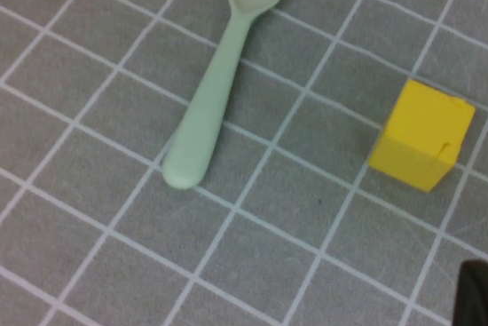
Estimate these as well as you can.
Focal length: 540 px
<question>Edge to edge, how wide is the yellow cube in cm? Format: JSON</question>
<answer>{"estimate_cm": 3.6}</answer>
